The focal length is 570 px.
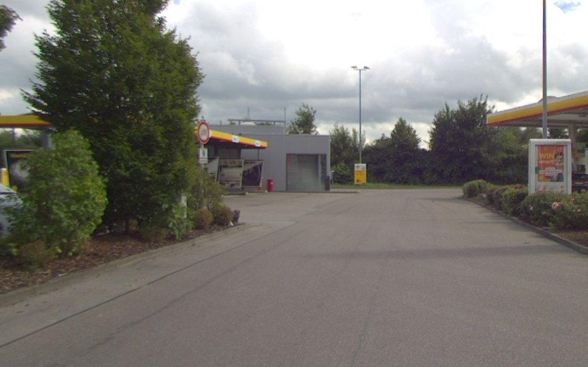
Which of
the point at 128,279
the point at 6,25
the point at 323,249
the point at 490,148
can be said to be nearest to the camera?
the point at 128,279

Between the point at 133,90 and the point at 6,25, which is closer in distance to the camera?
the point at 133,90

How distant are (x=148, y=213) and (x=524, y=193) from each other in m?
13.4

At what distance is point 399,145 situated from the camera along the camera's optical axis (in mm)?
62949

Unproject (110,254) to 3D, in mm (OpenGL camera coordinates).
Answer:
(-2796, -1055, -9399)

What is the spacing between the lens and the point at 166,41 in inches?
427

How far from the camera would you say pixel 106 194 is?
10912 mm

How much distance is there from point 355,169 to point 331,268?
1990 inches

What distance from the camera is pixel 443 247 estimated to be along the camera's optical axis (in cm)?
1128

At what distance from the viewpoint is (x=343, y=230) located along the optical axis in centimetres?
1498

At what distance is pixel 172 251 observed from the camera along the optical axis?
10.8 m

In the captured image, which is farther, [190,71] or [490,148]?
[490,148]

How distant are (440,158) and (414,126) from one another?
183 inches

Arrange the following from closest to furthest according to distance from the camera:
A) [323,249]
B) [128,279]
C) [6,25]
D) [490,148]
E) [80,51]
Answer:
[128,279] → [80,51] → [323,249] → [6,25] → [490,148]

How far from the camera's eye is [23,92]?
11473mm

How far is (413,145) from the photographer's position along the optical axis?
203ft

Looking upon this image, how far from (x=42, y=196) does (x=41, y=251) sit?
86 cm

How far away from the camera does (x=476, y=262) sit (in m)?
9.30

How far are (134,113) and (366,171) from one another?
163ft

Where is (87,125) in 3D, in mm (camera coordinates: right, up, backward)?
(-3466, 959, -10389)

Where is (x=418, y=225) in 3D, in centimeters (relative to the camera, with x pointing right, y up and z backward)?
(369, -120, -1649)

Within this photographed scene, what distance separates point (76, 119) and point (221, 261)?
3.50m

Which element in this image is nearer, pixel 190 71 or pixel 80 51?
pixel 80 51
